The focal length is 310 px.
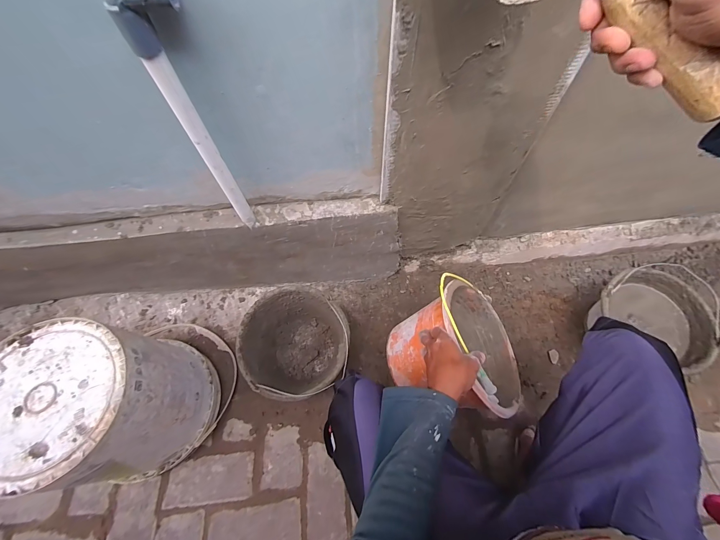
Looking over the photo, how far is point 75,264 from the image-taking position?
667mm

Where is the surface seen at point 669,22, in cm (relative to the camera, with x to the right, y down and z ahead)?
(21.2, -17.0, 21.0)

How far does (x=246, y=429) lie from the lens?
0.76 m

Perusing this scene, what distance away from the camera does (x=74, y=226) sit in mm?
592

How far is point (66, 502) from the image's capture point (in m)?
0.70

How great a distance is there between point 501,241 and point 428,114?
0.51 m

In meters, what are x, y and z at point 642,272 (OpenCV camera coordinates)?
(0.711, 0.007, 0.769)

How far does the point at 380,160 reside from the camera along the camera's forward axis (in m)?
0.54

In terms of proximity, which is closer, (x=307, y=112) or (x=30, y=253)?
(x=307, y=112)

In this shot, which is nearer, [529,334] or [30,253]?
[30,253]

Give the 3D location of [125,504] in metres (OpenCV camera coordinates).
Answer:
(-0.522, 0.522, 0.684)

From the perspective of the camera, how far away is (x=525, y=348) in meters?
0.84

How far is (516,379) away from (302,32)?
28.81 inches

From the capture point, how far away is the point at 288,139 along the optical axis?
0.50 meters

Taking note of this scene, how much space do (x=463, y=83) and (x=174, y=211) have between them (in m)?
0.55

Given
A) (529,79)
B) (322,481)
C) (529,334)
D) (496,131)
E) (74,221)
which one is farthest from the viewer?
(529,334)

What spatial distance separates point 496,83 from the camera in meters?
0.41

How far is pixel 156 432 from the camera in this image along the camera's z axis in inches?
22.17

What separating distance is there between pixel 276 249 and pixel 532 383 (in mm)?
732

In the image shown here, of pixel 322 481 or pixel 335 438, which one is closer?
pixel 335 438

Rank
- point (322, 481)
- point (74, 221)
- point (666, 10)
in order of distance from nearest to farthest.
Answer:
point (666, 10) < point (74, 221) < point (322, 481)

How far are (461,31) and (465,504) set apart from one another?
0.63 metres

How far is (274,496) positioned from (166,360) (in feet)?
1.29
